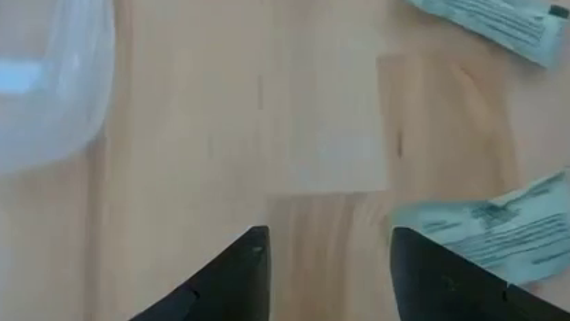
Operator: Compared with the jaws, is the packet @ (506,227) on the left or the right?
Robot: right
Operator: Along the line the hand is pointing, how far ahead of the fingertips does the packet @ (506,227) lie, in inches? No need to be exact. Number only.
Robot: 1
